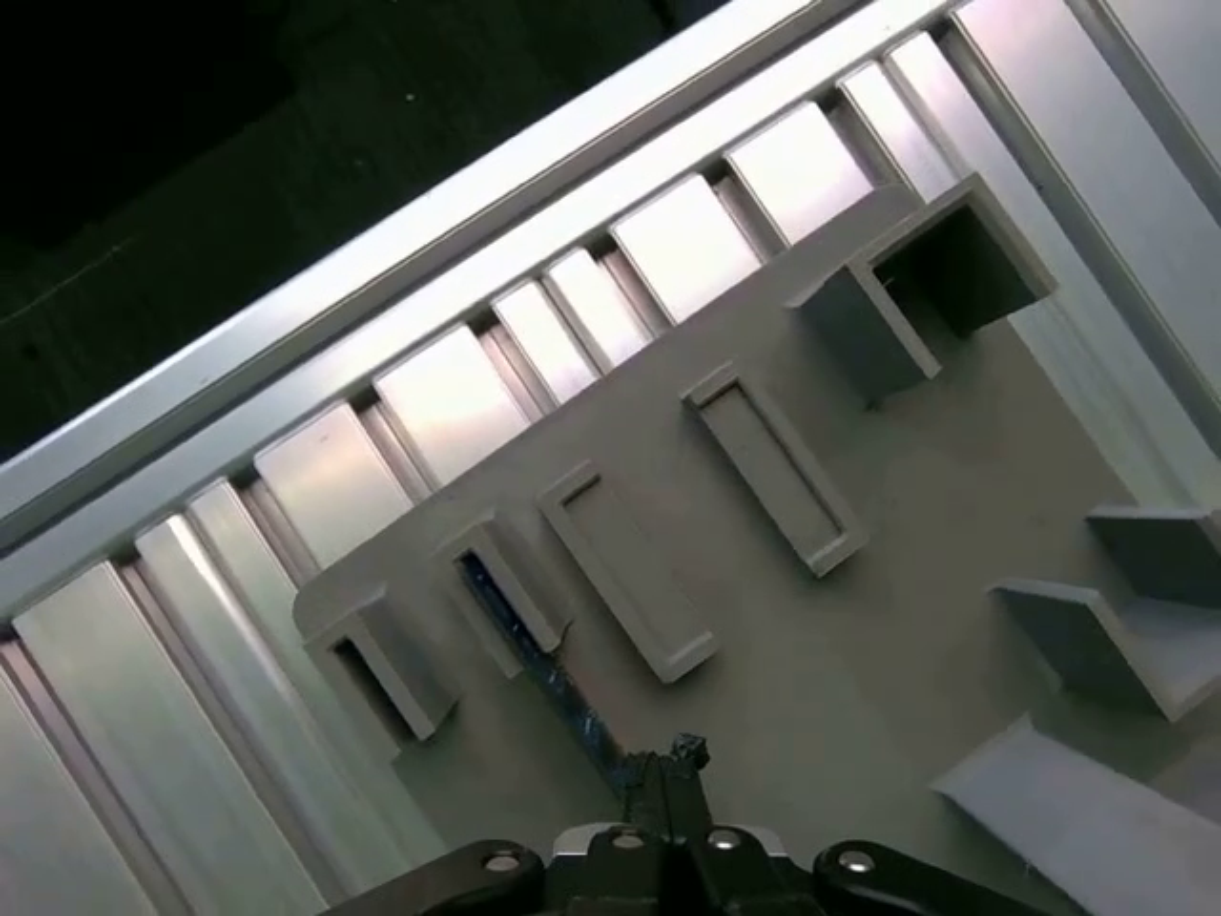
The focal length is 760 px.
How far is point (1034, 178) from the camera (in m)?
0.22
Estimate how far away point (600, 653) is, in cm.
20.2
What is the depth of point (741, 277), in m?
0.21
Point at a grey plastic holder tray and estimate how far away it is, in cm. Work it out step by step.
Position in the image: (582, 506)
Opposite edges: (562, 480), (695, 666)
Size in pixels = sqrt((695 - 562)^2 + (666 - 480)^2) = 229 px
True size ≈ 5.8 cm
Depth = focal length * true size / size in pixels = 760 * 5.8 / 229 = 19.2 cm
